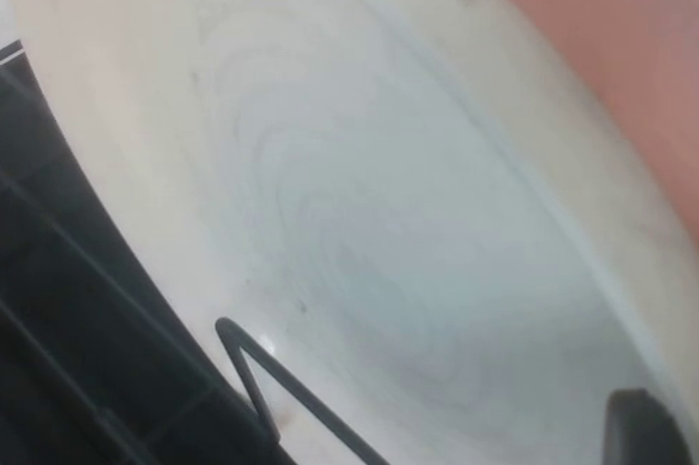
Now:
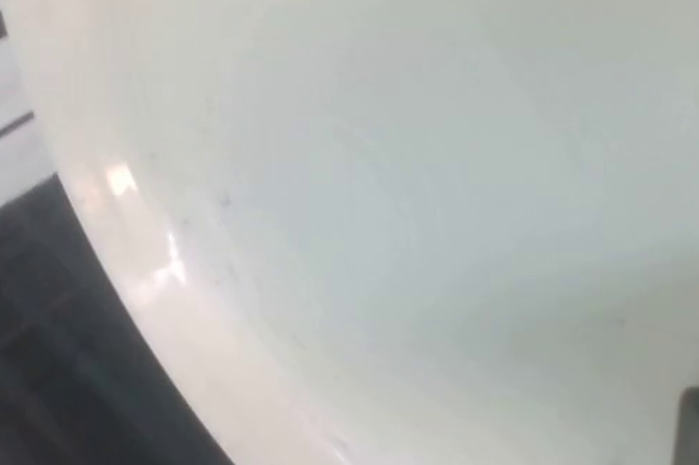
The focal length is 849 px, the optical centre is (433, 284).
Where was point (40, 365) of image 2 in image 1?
out of view
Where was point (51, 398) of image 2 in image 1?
out of view
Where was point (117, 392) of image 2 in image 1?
out of view
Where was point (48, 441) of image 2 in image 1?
out of view
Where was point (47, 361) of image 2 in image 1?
out of view
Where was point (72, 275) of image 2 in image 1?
out of view
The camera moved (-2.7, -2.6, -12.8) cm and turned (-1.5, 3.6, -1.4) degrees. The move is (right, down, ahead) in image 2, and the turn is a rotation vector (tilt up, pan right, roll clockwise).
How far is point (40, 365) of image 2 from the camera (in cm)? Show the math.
In image 1: out of view, so can't triangulate
Depth: about 41.2 cm
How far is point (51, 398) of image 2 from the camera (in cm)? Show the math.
In image 1: out of view, so can't triangulate
Depth: about 40.3 cm
